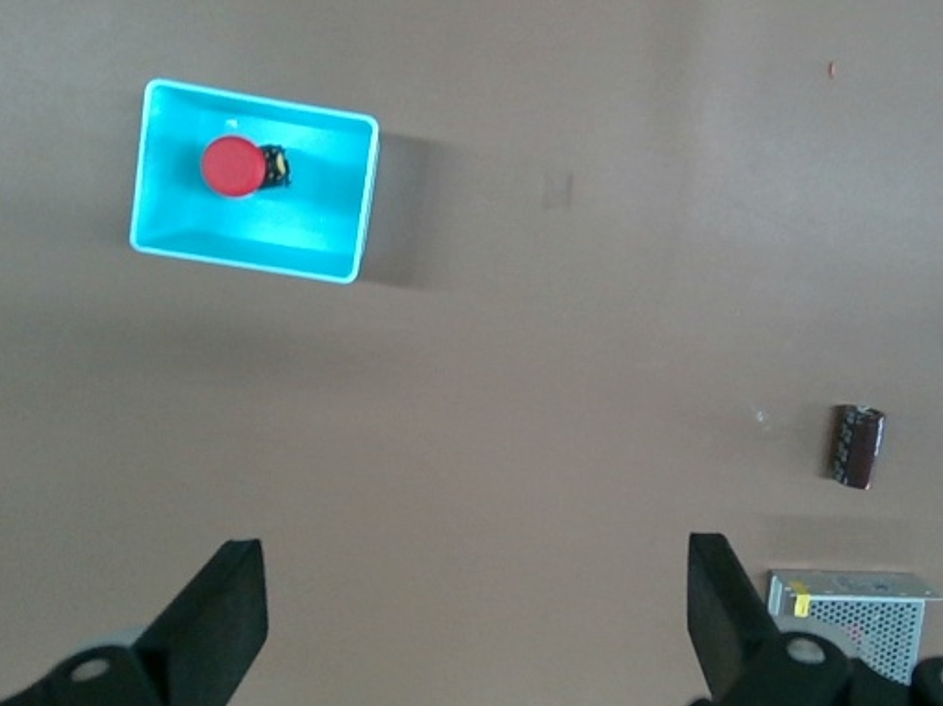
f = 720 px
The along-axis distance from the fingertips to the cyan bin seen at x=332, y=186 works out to 38 cm.
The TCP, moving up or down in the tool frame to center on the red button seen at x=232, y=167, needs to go 11 cm up.
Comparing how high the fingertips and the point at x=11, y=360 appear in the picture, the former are lower.
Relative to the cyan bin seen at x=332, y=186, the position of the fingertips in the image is lower.
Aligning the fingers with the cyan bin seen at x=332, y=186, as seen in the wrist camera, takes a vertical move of 10 cm up.
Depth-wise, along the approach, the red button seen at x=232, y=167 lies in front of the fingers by 30 cm.
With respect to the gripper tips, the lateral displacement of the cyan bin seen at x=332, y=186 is 13 cm left.
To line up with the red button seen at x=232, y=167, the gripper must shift left.
